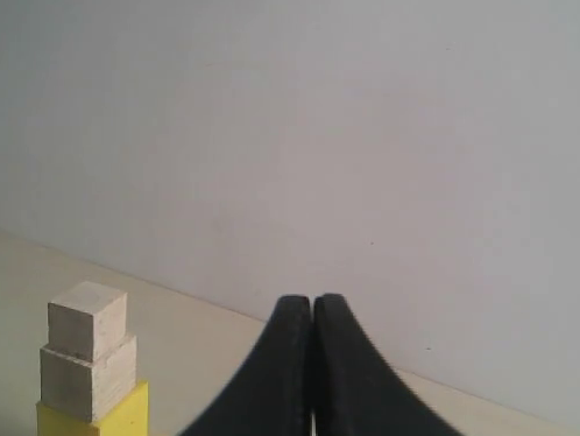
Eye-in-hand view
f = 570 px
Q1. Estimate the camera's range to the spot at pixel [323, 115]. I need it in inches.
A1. 27.9 in

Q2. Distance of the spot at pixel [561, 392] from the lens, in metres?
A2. 0.687 m

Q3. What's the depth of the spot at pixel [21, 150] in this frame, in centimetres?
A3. 97.8 cm

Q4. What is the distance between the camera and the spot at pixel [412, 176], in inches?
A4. 26.9 in

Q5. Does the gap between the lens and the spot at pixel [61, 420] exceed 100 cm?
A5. No

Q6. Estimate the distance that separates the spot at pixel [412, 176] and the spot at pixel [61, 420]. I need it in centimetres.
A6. 44.1 cm

